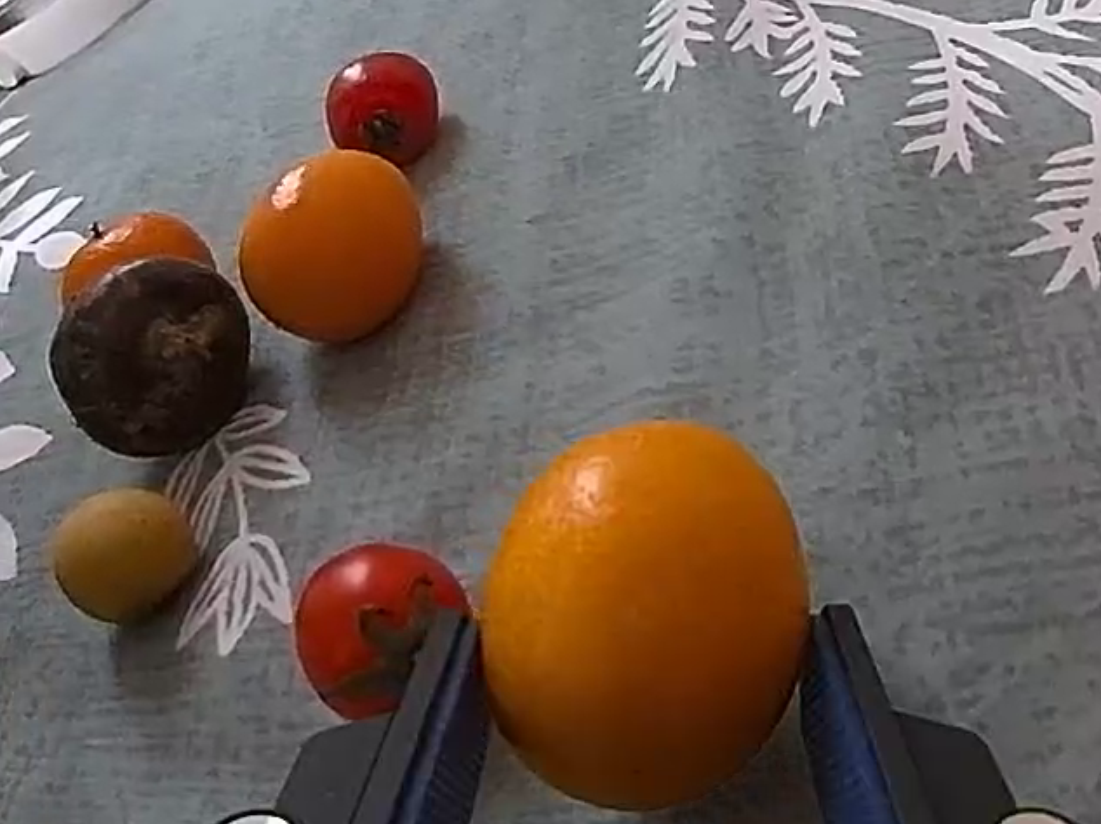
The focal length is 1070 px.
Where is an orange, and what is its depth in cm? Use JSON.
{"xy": [649, 579], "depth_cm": 10.5}
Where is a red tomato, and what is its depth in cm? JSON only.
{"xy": [369, 611], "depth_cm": 14.3}
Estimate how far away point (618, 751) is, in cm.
10.5
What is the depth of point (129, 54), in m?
0.401
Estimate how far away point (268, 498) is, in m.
0.196
